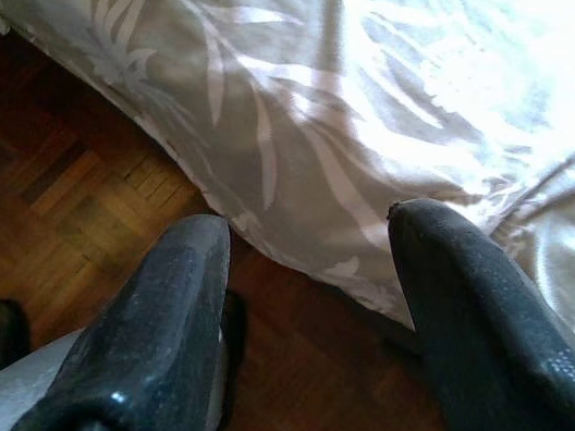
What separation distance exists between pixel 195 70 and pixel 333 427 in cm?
57.5

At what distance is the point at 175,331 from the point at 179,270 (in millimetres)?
12

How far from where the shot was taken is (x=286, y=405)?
67.3 centimetres

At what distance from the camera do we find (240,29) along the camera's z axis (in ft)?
0.958

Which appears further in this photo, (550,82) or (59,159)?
(59,159)

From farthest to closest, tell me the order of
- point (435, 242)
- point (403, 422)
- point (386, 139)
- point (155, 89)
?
point (403, 422) > point (155, 89) > point (386, 139) > point (435, 242)

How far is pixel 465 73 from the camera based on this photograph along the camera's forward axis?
0.283 m

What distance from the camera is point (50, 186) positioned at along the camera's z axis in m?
0.712

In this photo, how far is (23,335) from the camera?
67.4 cm

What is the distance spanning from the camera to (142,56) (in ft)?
1.069

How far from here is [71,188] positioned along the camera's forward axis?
2.338 ft

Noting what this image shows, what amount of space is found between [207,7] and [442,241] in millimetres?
277

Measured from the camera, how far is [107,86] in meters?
0.450

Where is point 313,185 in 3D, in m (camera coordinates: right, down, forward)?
(0.018, -0.022, 0.314)

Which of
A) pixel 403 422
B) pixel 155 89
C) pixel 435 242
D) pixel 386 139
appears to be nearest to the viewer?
pixel 435 242

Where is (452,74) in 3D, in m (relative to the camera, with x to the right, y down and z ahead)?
(0.111, -0.095, 0.282)

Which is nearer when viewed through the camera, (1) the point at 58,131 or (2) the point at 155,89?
(2) the point at 155,89

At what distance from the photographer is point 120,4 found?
1.041 feet

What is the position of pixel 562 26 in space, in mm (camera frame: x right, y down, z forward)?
(197, -136, 295)

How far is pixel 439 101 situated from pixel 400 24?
59mm

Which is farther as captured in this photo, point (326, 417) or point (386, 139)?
point (326, 417)

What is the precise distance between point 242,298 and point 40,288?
31.3 centimetres

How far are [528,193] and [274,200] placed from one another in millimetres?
179
